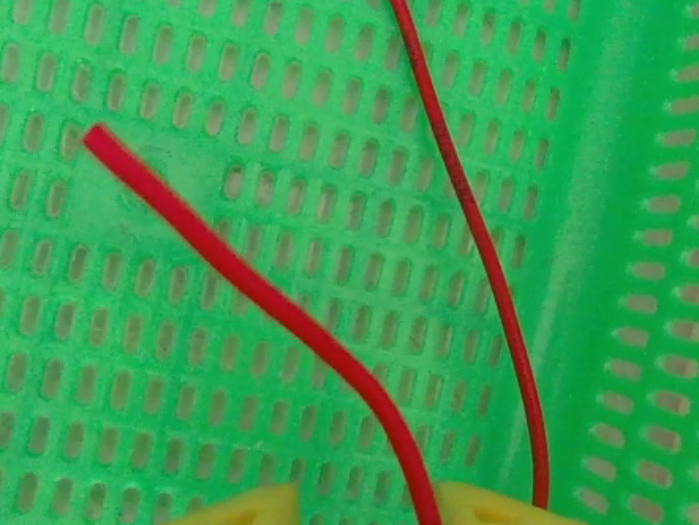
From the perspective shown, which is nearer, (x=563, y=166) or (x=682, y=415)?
(x=682, y=415)

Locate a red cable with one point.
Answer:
(332,351)

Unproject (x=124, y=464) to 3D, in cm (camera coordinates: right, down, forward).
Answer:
(-4.7, 4.2, 12.7)

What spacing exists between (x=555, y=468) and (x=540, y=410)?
1.4 centimetres

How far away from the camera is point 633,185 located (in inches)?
5.31

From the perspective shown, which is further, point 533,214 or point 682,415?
point 533,214

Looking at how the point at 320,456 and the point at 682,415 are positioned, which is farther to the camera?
the point at 320,456

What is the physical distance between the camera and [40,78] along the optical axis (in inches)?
4.82

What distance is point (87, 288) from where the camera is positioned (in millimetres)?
125

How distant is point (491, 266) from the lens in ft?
0.449

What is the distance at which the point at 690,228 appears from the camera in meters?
0.121

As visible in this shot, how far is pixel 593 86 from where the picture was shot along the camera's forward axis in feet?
0.471

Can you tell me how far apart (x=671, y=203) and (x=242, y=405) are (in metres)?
0.098

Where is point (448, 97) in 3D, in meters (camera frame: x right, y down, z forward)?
(0.022, -0.037, 0.139)

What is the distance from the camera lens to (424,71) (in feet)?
0.442

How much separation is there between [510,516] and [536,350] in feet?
0.226

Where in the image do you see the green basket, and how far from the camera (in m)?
(16, 298), 0.123 m

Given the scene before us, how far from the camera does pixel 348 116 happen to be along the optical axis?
134 millimetres

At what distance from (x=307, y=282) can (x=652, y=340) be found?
0.072m
